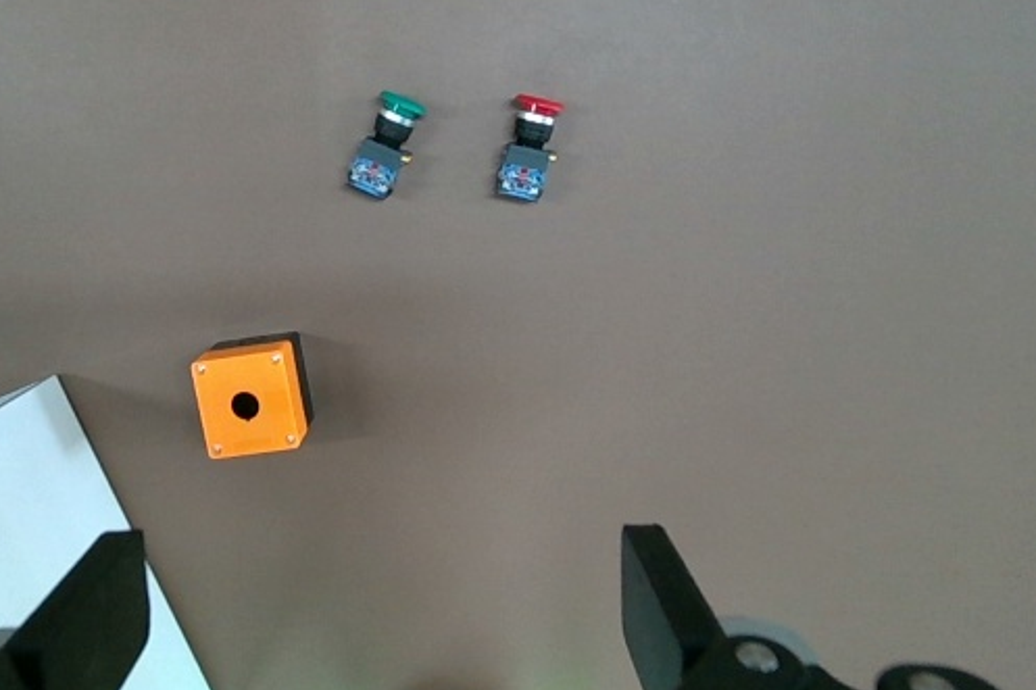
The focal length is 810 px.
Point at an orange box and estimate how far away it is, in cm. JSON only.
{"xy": [251, 384], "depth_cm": 61.3}
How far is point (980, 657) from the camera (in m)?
0.69
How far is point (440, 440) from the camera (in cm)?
67.9
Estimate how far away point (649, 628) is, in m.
0.13
